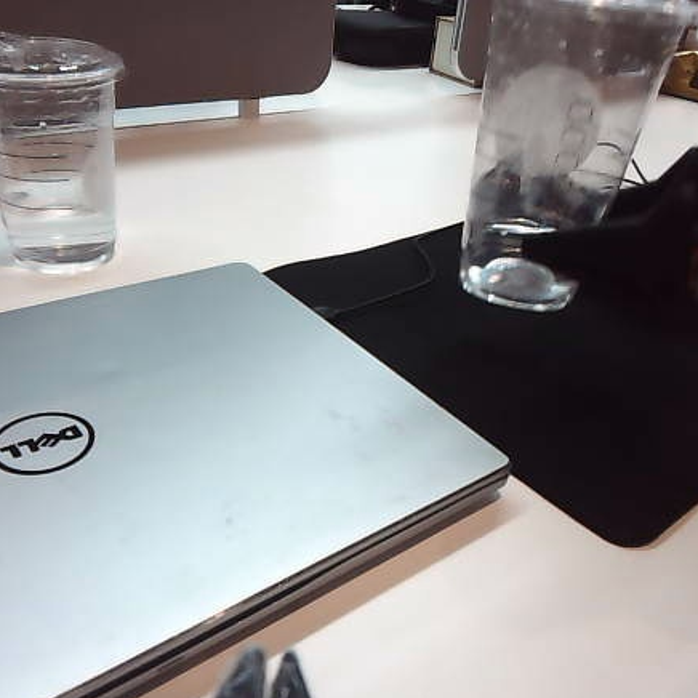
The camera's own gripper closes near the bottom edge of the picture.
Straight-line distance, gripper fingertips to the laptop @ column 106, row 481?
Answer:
20.6 cm.
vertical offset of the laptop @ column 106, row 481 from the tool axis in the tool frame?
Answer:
Down 9.1 cm.
